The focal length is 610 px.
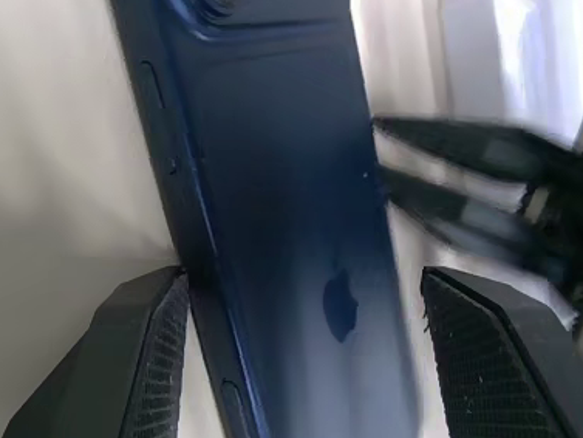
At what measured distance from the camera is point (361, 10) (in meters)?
0.181

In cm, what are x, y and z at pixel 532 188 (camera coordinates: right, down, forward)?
(7.4, -0.9, 19.4)

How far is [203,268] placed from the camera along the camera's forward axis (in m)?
0.100

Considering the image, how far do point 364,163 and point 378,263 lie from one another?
0.085 ft

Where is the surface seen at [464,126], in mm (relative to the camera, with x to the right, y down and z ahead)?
(49, -26, 179)

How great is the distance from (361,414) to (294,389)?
0.102 feet

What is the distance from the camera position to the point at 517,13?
267 mm

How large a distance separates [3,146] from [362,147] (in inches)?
3.62

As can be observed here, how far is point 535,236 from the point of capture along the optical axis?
0.610 ft

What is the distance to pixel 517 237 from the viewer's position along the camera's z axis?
0.183 m

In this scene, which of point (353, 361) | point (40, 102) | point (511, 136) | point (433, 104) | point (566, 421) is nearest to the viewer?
point (566, 421)

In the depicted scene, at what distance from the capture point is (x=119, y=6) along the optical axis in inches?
3.67

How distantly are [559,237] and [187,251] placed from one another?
5.13 inches

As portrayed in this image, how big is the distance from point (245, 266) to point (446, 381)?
37mm

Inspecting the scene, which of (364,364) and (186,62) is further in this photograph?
(364,364)

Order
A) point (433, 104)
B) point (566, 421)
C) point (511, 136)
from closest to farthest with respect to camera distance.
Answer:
1. point (566, 421)
2. point (511, 136)
3. point (433, 104)

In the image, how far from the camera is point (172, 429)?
9.0 cm

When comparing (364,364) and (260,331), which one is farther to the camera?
(364,364)

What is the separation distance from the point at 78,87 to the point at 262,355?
53 mm

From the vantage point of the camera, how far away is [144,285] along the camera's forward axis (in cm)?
9.3

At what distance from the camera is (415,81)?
220 millimetres

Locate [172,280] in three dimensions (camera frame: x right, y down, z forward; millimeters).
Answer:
(-19, 10, 95)
